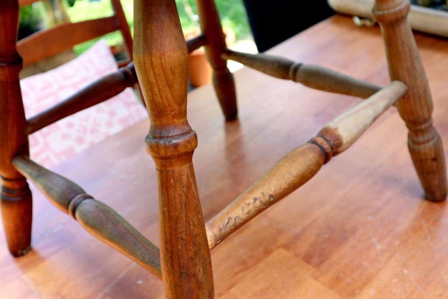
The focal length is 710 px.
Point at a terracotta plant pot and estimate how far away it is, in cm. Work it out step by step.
Pixel: (201, 61)
Edge pixels: (190, 83), (224, 26)
Size in the image = √((224 - 190)² + (83 - 26)²) = 66 px
Real size ≈ 21.4 cm
Distance = focal length × real size / size in the image = 710 × 21.4 / 66 = 230.2 cm
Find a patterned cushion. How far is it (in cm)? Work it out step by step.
Pixel: (81, 121)
Edge pixels: (30, 150), (117, 69)
Size in the image = √((117 - 30)² + (150 - 69)²) = 119 px
Real size ≈ 31.4 cm
Distance = focal length × real size / size in the image = 710 × 31.4 / 119 = 187.3 cm
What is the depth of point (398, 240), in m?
1.151
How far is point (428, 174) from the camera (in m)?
1.168
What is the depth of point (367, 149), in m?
1.325
